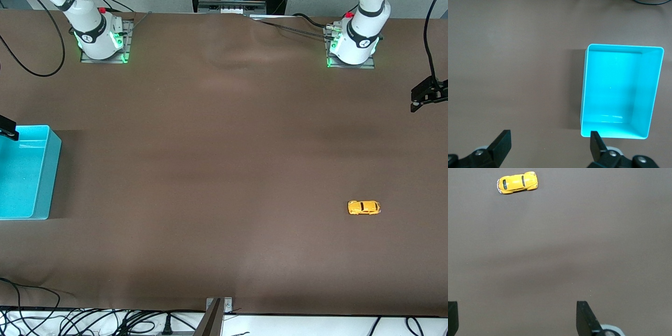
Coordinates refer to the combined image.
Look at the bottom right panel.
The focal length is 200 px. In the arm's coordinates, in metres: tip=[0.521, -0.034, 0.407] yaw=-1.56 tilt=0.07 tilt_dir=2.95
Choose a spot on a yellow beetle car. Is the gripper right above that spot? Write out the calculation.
Yellow beetle car: at (517, 183)
Where the gripper would land: (528, 228)
Gap right in the image: about -0.026 m
Gap up in the image: about 0.124 m
Image right, in the arm's axes = (cos(yaw), sin(yaw)) = (cos(-1.56), sin(-1.56)) = (0.011, -1.000)
Image up, in the arm's axes = (-sin(yaw), cos(yaw)) = (1.000, 0.011)
Move = gap right * image right + gap up * image up = -0.026 * (0.011, -1.000) + 0.124 * (1.000, 0.011) = (0.124, 0.027) m
Goal = tip + move = (0.521, -0.034) + (0.124, 0.027) = (0.645, -0.007) m
Distance to move = sqrt(0.124^2 + 0.027^2) = 0.127 m
Lined up (within 0.02 m)? 0.127 >= 0.02, so no
